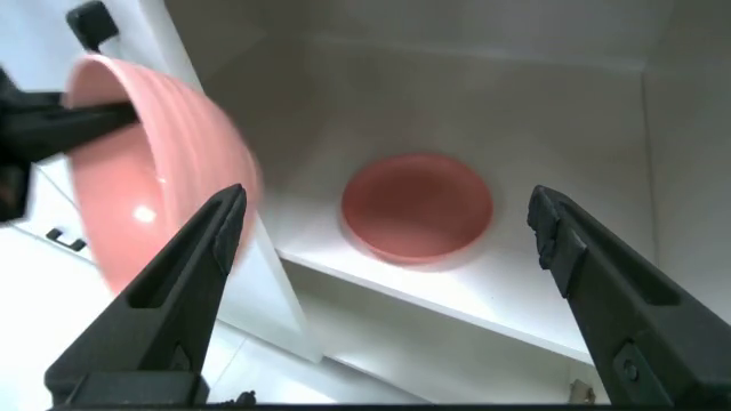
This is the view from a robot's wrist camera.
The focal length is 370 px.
Q1. How far does the white cabinet shelf at (x=503, y=285) lie from the point of view of this shot? No need to be exact. Answer in a sentence.
A1. I'd estimate 344 millimeters.

Q2. I wonder if the spot at (x=73, y=357) is further away from the camera than the spot at (x=580, y=155).
A2. No.

Q3. distance from the white cabinet shelf at (x=503, y=285) to the spot at (x=73, y=357)? No need to be exact. Tell me briefly.
A3. Straight line: 334 millimeters.

Q4. How far is the spot at (x=516, y=309) from the spot at (x=32, y=43)? No need to be exact. Answer in a sentence.
A4. I'd say 444 millimeters.

Q5. Distance from the spot at (x=486, y=17) to the spot at (x=217, y=82)? No need to be exact. Tell me briefly.
A5. Roughly 466 millimeters.

Q6. How far away from the viewer does the spot at (x=371, y=257) sit? No need to be exact. Answer in a sentence.
A6. It's about 382 millimeters away.

Q7. In this image, which is closer: the spot at (x=486, y=17) or the spot at (x=32, y=43)? Answer in a sentence.
A7. It looks like the spot at (x=32, y=43) is nearer.

Q8. how far the spot at (x=371, y=257) from the spot at (x=580, y=155)
No need to be exact. Tell me briefly.
A8. ~275 millimeters

